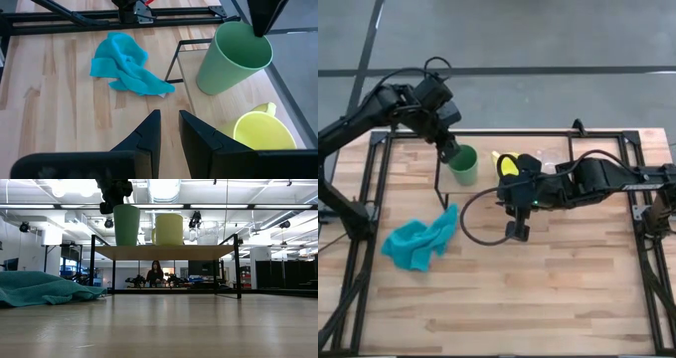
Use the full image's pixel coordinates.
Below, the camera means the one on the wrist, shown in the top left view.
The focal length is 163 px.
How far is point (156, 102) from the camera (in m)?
0.462
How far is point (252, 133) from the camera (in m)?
0.239
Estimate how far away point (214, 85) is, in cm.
28.5
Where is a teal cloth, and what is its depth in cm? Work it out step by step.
Location: (129, 65)
Opposite edges: (97, 47), (173, 92)
Size in the image = √((173 − 97)² + (92 − 47)²) = 88 px
Physical size ≈ 26.5 cm
Depth = focal length × physical size ÷ size in the image = 163 × 26.5 ÷ 88 = 49.1 cm
